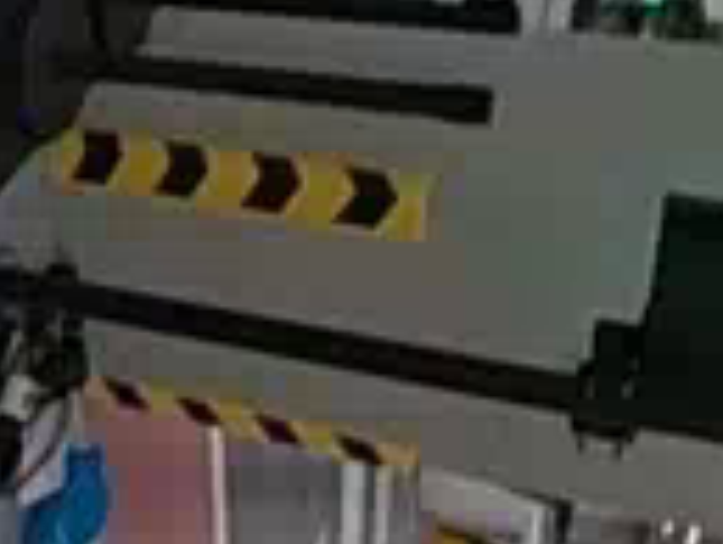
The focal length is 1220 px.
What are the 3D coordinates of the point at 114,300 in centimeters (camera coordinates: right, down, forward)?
(-33.9, 3.9, 164.5)

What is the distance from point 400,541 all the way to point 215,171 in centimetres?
801.5

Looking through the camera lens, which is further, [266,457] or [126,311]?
[266,457]

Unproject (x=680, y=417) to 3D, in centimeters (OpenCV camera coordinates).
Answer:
(34.8, 16.3, 151.2)

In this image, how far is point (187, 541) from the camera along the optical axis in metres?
4.21

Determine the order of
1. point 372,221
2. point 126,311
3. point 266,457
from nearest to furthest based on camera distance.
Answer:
point 126,311 → point 372,221 → point 266,457

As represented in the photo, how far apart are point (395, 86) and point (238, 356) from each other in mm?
749

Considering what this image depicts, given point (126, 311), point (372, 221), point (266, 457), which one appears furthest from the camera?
point (266, 457)

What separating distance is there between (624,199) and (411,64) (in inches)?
28.83

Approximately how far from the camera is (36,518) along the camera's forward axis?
271.1 centimetres

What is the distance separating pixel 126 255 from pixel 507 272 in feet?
2.61

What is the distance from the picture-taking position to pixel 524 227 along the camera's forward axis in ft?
7.78

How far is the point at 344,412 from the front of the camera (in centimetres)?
270.1

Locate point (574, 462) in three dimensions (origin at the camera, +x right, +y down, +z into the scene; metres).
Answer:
(0.405, 0.380, 2.634)

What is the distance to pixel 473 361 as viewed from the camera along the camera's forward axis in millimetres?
1568

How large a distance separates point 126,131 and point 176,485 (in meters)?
1.74

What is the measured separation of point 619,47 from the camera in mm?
2915

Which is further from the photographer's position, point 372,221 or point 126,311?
point 372,221

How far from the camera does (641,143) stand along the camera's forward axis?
259.1 cm

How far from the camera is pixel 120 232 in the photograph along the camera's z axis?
2.58 meters

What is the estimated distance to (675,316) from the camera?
156.1 centimetres

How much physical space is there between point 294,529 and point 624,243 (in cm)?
389.6
